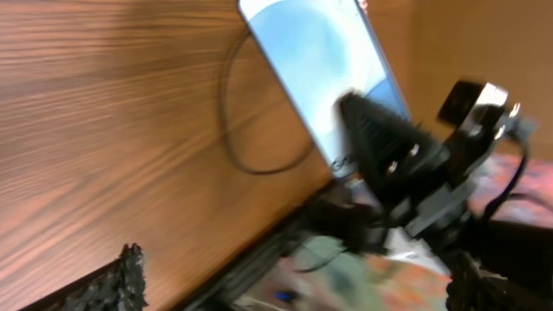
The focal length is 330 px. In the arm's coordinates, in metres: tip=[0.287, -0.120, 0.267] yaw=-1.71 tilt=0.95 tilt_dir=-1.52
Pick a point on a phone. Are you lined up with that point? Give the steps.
Phone: at (304, 15)
Going straight down, the gripper lands at: (11, 135)
Offset right in the image ~ 0.129 m
Offset up in the image ~ 0.088 m
Image right, in the arm's axes = (cos(yaw), sin(yaw)) = (cos(-1.71), sin(-1.71)) = (-0.139, -0.990)
Image up, in the arm's axes = (-sin(yaw), cos(yaw)) = (0.990, -0.139)
Move = offset right * image right + offset up * image up = 0.129 * (-0.139, -0.990) + 0.088 * (0.990, -0.139) = (0.069, -0.140) m
New position = tip + move = (0.287, -0.120) + (0.069, -0.140) = (0.356, -0.260) m
Distance to move = sqrt(0.069**2 + (-0.140)**2) = 0.156 m
Lined up (within 0.02 m)? 0.156 >= 0.02, so no
